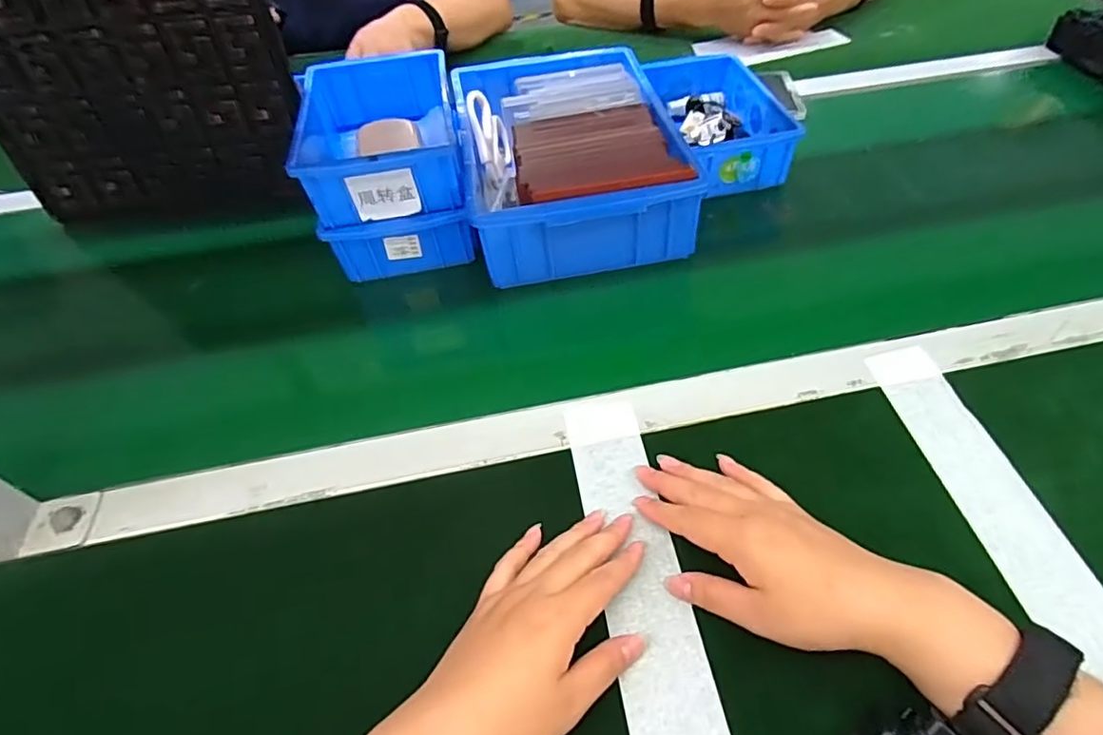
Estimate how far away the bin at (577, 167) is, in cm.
59.2
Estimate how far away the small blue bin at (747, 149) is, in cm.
65.1
